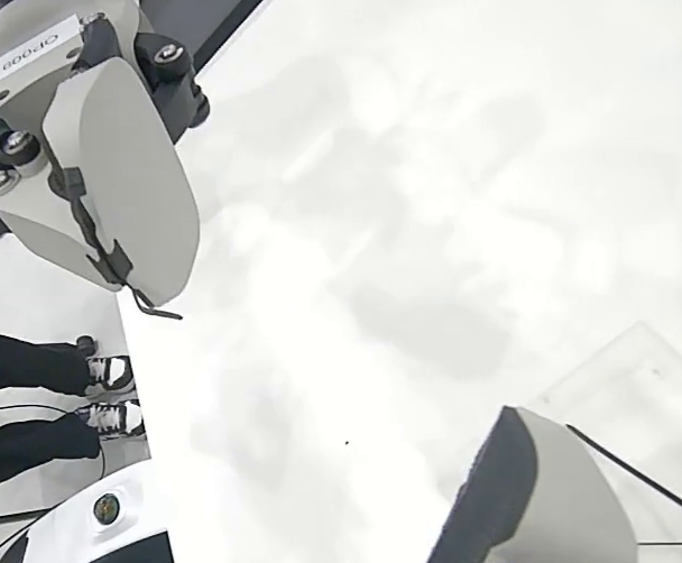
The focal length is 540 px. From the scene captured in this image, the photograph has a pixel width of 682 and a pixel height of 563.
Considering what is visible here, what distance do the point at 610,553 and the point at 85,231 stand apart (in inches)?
4.67

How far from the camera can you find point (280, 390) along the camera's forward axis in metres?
0.35

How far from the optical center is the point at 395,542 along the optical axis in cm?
27.9

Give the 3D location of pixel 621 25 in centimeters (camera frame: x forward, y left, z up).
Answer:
(33.0, -14.7, 13.3)

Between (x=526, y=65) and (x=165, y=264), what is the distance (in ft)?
0.91

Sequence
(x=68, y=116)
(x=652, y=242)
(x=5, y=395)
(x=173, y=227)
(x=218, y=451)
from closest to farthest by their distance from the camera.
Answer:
(x=68, y=116) < (x=173, y=227) < (x=652, y=242) < (x=218, y=451) < (x=5, y=395)

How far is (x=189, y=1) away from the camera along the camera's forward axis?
0.95 meters

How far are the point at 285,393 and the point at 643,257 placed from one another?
0.20 m

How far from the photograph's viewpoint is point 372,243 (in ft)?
1.16

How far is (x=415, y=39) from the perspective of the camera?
1.294ft

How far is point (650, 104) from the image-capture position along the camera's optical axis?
307mm

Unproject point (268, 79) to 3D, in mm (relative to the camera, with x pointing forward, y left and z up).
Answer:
(454, 59, 158)

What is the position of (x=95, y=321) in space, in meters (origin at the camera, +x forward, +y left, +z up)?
(1.288, 0.617, -0.100)

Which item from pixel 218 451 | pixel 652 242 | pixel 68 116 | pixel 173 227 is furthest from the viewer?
pixel 218 451

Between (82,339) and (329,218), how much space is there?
3.483ft

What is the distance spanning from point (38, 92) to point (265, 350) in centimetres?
23.3

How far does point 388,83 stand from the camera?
1.290 feet

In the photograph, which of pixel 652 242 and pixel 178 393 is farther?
pixel 178 393

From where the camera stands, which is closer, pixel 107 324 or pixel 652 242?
pixel 652 242

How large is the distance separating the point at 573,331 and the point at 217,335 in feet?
0.76

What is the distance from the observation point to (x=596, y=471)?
0.09 metres

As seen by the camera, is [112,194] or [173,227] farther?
[173,227]

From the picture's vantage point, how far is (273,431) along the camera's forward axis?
0.34 metres
